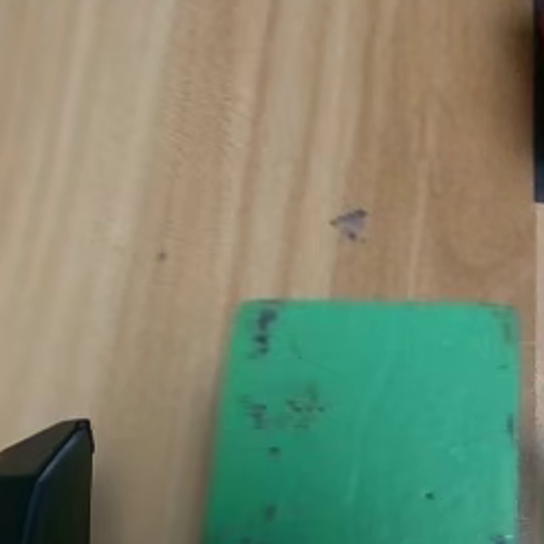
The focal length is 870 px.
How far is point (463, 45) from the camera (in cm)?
19.1
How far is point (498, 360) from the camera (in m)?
0.120
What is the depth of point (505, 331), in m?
0.122
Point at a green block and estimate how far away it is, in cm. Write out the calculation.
Pixel: (366, 476)
Opposite edges: (217, 443), (517, 454)
Size in the image = sqrt((517 - 217)^2 + (454 - 443)^2) = 300 px
Real size: about 4.0 cm
Distance from the camera = focal length * real size / size in the image = 870 * 4.0 / 300 = 11.6 cm
